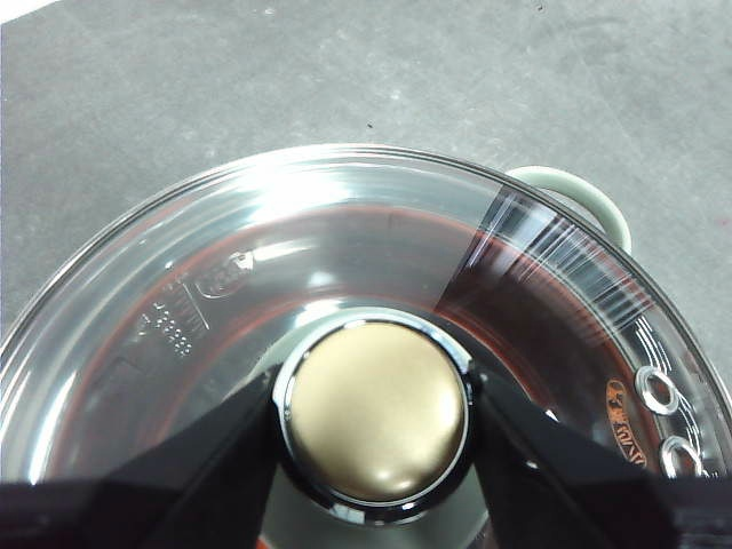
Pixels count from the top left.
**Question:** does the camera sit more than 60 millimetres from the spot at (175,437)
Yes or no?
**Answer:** yes

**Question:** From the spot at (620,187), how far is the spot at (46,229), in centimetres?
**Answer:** ~41.9 centimetres

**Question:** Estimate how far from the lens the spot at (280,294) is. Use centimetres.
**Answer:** It's roughly 19.4 centimetres from the lens.

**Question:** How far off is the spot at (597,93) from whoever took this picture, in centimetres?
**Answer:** Maybe 44.8 centimetres.

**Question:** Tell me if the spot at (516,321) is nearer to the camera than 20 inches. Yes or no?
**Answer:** yes

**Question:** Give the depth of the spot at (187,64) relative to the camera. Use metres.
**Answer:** I'd estimate 0.440 metres.

